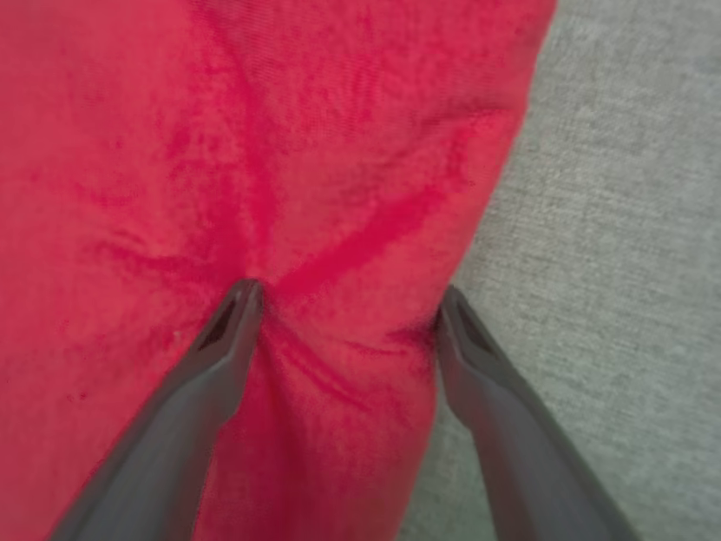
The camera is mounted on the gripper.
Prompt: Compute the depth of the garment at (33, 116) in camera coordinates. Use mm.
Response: Maybe 109 mm.

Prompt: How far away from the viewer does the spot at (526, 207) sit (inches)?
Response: 3.9 in or so.

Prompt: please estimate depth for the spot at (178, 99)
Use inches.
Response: Somewhere near 4.1 in.

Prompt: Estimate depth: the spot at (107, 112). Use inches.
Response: Its depth is about 4.2 in.

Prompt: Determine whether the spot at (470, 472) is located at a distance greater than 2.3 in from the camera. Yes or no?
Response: yes

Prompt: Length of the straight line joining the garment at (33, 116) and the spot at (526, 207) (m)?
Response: Roughly 0.132 m.

